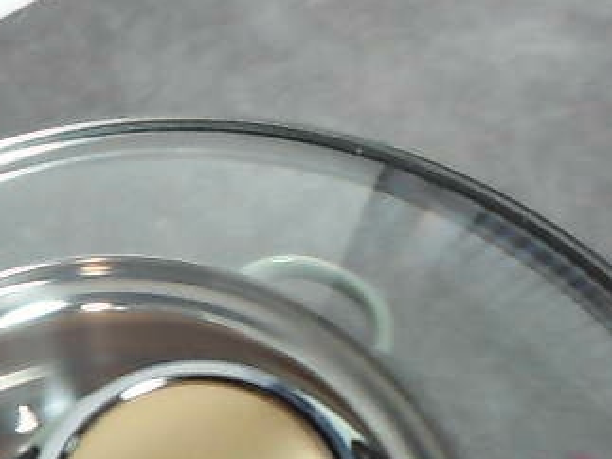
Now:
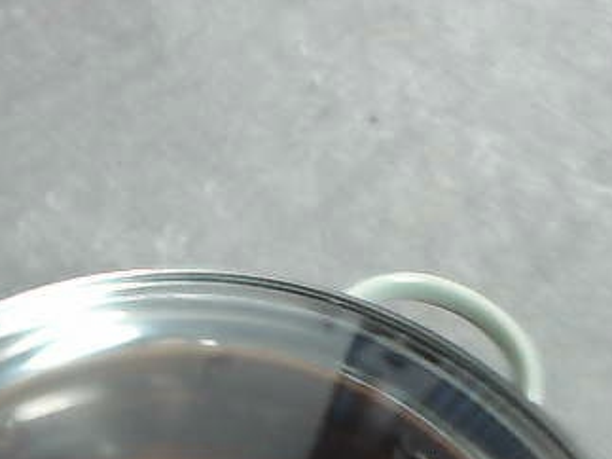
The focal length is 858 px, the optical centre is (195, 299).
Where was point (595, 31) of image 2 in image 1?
[494, 91]
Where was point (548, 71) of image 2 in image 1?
[452, 124]
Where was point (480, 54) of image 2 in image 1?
[395, 110]
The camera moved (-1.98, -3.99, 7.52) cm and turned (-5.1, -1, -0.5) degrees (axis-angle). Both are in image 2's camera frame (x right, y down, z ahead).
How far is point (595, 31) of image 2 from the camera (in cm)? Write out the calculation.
Match in image 1: (494, 91)
Lens distortion: small
Without the rotation = (494, 91) rotated by (5.1, 1, 0.5) degrees = (521, 9)
Parallax in x = 521 − 595 = -74 px
Pixels from centre = 521 − 195 = 326 px
Depth = (focal length × move right − pixels from centre × move ahead) ÷ parallax = (858 × (-1.98) − 326 × 7.52) ÷ (-74) = (-1698.84 − 2451.52) ÷ (-74) = -4150.36 ÷ (-74) = 56.1 cm
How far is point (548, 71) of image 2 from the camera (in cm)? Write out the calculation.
Match in image 1: (452, 124)
Lens distortion: small
Without the rotation = (452, 124) rotated by (5.1, 1, 0.5) degrees = (476, 44)
Parallax in x = 476 − 548 = -72 px
Pixels from centre = 476 − 195 = 281 px
Depth = (focal length × move right − pixels from centre × move ahead) ÷ parallax = (858 × (-1.98) − 281 × 7.52) ÷ (-72) = (-1698.84 − 2113.12) ÷ (-72) = -3811.96 ÷ (-72) = 52.9 cm
